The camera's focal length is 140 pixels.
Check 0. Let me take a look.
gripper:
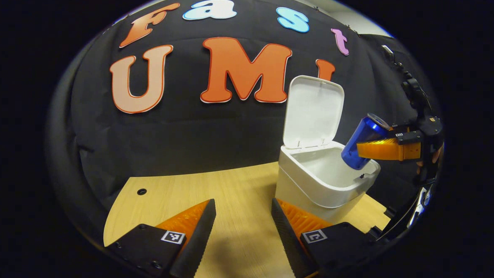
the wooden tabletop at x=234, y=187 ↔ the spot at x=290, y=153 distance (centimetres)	31.0
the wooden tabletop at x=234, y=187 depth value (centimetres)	49.9
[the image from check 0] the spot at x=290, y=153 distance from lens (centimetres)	30.1
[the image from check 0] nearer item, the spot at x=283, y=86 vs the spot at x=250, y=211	spot at x=250, y=211
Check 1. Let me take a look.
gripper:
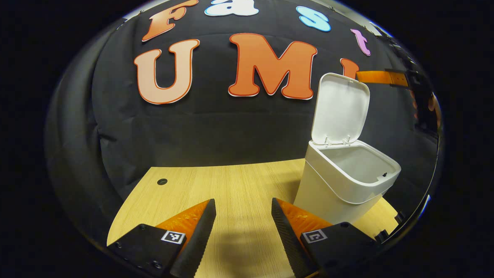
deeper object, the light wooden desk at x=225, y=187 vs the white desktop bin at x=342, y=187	light wooden desk
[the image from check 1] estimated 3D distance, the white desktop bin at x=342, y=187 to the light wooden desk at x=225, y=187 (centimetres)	42.0
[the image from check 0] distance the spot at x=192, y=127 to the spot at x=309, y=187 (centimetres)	43.1
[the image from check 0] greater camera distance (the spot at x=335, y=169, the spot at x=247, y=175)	spot at x=247, y=175
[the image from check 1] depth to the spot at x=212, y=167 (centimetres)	59.0
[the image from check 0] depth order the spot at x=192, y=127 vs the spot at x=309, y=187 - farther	spot at x=192, y=127
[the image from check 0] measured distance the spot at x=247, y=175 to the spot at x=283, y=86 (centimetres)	46.1
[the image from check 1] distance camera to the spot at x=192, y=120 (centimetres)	47.5
